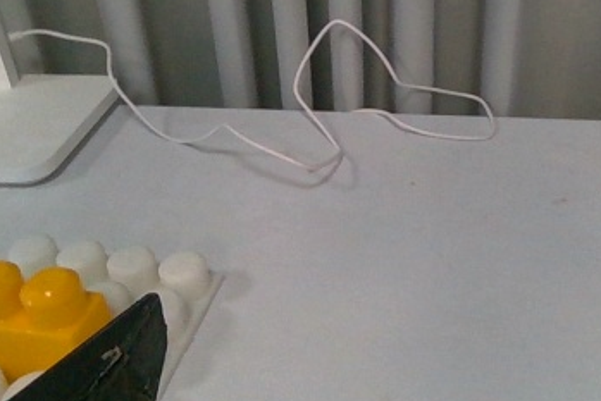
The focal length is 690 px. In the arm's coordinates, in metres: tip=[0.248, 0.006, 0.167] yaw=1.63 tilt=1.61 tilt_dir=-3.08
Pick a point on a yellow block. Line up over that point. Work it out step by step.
Yellow block: pixel (18, 326)
Where the gripper would land: below the image
Error right in the image ≈ -0.175 m
Error up in the image ≈ 0.159 m
Image right, in the arm's axes = (cos(yaw), sin(yaw)) = (cos(1.63), sin(1.63)) = (-0.059, 0.998)
Image up, in the arm's axes = (-sin(yaw), cos(yaw)) = (-0.998, -0.059)
Move = error right * image right + error up * image up = -0.175 * (-0.059, 0.998) + 0.159 * (-0.998, -0.059) = (-0.148, -0.184) m
Goal = tip + move = (0.248, 0.006) + (-0.148, -0.184) = (0.100, -0.178) m
Length of the move = sqrt((-0.148)^2 + (-0.184)^2) = 0.236 m
Lined up to begin with (within 0.02 m)? 0.236 >= 0.02, so no
